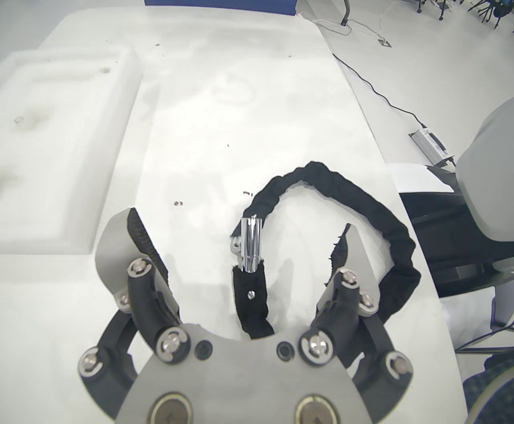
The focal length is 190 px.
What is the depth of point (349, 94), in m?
0.337
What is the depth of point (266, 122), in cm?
28.4
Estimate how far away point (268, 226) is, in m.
0.216
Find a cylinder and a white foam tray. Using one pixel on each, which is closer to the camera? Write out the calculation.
Cylinder: pixel (250, 225), depth ≈ 16.9 cm
White foam tray: pixel (66, 103), depth ≈ 22.2 cm
Comparison: 16.9 < 22.2
Closer: cylinder
